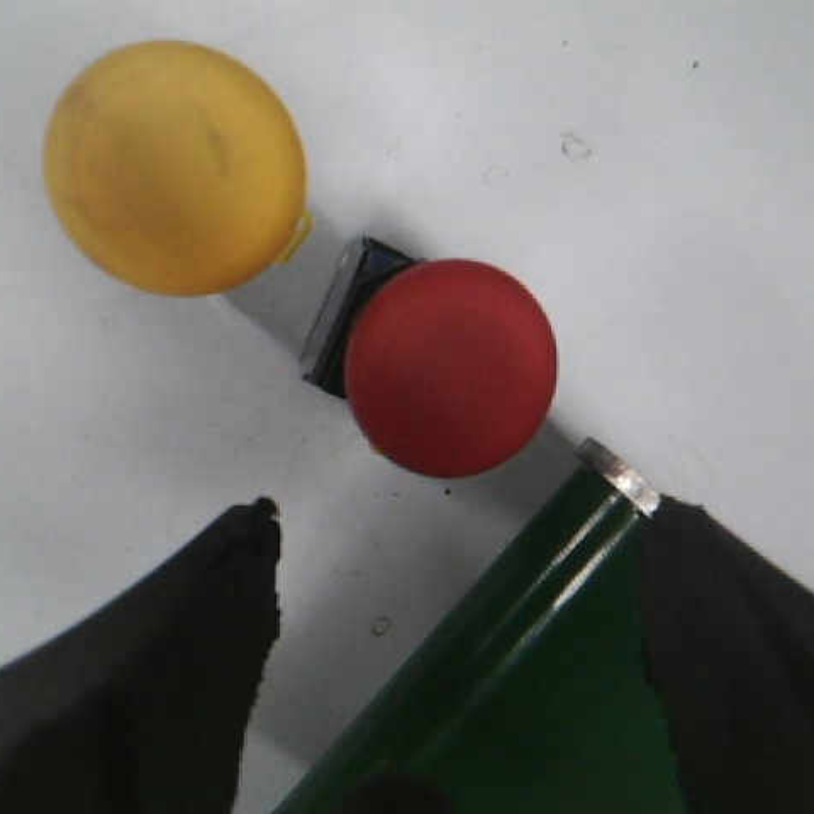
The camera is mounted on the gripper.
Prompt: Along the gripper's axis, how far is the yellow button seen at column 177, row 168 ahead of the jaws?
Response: 34 millimeters

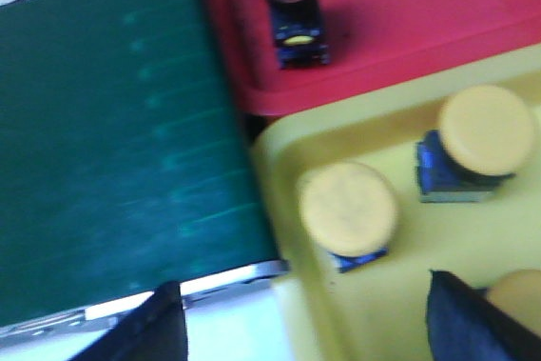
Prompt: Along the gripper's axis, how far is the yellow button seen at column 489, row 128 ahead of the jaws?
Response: 87 millimeters

